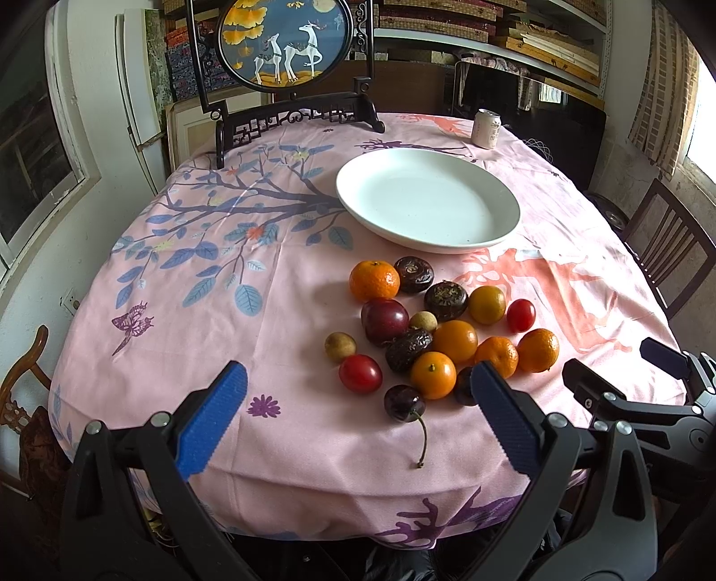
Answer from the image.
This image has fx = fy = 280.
[request] Depth estimate for point (180, 322), please. Report lengths in millimetres. Return JSON.
[reply] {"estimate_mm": 237}
[request] What's the camera depth reading for the empty white plate at (428, 199) (millimetres)? Return JSON.
[reply] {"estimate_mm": 365}
[request] Which is the more faraway one, point (307, 483) or point (543, 144)? Return JSON.
[reply] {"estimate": "point (543, 144)"}
[request] Say the depth of the red tomato at (360, 373). Report lengths in millimetres. Return JSON.
[reply] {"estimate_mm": 188}
[request] Measure how far the red tomato at (360, 373) and point (437, 326) are from each other. Report lengths in millimetres. Return JSON.
[reply] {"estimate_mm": 88}
